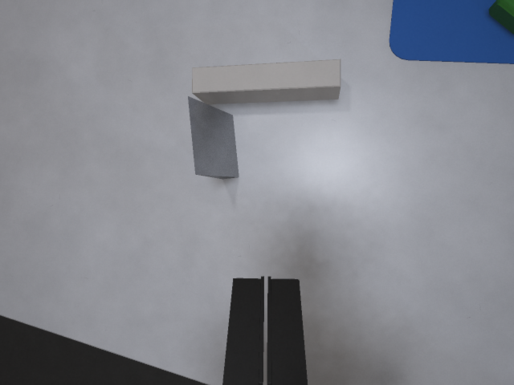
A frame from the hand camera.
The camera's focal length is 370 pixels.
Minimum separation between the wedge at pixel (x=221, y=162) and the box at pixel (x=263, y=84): 0.011 m
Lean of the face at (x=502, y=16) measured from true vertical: 0°
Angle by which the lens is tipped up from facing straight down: 10°
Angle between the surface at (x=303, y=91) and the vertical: 2°
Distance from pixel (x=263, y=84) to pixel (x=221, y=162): 0.074 m
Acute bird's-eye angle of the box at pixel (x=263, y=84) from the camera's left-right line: 0°
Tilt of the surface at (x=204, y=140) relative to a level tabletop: 78°
